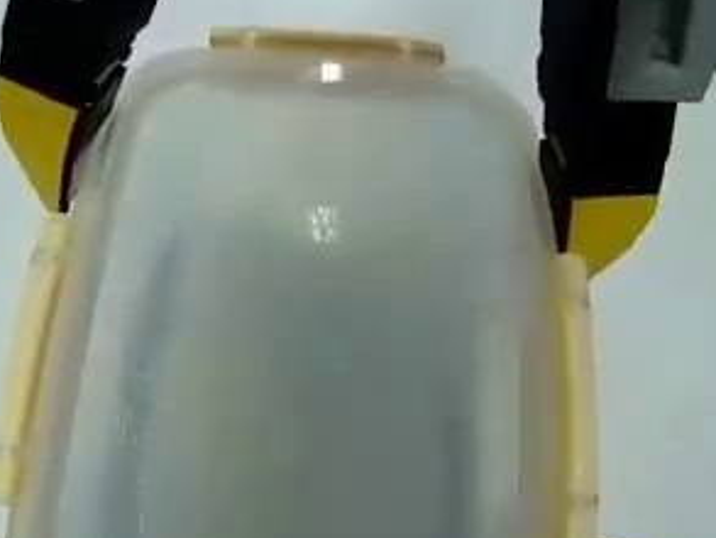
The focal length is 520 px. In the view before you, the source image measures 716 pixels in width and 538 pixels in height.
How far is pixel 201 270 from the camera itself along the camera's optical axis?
138mm

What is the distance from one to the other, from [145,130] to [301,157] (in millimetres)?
50

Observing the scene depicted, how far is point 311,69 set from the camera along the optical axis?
16.1 cm

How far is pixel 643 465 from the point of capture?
16.2 centimetres

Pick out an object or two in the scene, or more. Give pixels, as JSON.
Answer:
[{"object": "container", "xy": [294, 446]}, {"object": "yellow latches", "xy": [32, 360]}]

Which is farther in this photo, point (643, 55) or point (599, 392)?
point (599, 392)

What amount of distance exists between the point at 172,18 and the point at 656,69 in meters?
0.231

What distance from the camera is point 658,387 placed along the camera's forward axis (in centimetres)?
17.5

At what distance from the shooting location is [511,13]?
10.08 inches

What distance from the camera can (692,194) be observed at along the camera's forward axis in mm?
219

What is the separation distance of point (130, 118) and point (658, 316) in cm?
21.1

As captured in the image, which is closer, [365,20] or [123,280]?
[123,280]

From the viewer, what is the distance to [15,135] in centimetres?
9.0

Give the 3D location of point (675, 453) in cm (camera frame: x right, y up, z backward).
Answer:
(12.6, -6.8, -16.5)

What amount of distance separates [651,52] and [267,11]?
20.9 centimetres

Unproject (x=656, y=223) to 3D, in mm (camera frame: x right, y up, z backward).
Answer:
(136, 22, -207)

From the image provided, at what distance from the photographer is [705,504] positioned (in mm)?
157

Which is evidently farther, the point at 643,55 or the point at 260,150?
the point at 260,150
